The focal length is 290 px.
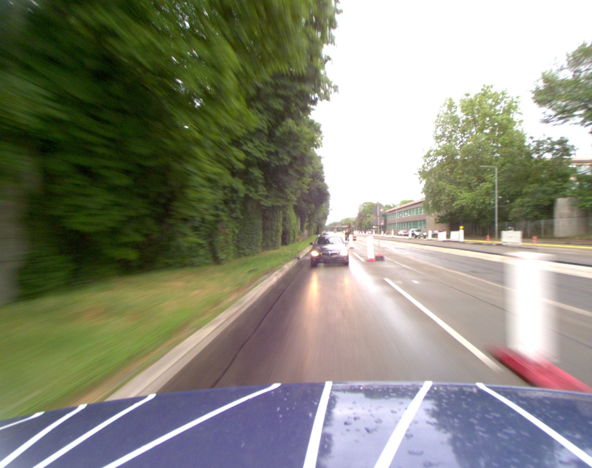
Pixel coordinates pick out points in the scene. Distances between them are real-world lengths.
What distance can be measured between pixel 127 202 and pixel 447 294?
9472mm

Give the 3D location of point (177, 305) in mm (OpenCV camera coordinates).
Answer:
(-2357, 1460, 6351)

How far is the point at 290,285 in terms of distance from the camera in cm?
931

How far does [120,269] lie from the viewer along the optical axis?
11.6m

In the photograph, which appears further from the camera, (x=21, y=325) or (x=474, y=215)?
(x=474, y=215)

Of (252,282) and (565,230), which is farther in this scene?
(565,230)

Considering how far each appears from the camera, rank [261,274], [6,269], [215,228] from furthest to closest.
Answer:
[215,228] → [261,274] → [6,269]

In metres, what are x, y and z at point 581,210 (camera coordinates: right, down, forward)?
(30.05, -2.47, 27.66)

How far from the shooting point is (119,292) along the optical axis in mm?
7915

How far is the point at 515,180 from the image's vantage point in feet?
132

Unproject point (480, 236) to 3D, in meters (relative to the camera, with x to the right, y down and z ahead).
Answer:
(33.06, 0.38, 49.08)

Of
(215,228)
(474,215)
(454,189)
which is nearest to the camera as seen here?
(215,228)

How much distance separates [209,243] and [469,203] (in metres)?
42.7

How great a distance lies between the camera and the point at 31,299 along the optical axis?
744cm

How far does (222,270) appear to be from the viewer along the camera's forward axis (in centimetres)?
1139

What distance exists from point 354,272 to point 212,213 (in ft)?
21.5

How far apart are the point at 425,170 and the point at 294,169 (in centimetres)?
4051

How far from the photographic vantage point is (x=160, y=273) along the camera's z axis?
12533 millimetres

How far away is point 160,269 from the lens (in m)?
12.3

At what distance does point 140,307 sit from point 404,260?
1349 centimetres

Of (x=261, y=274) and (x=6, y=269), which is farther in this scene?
(x=261, y=274)

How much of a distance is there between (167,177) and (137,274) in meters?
4.33

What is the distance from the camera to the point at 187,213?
28.6 ft
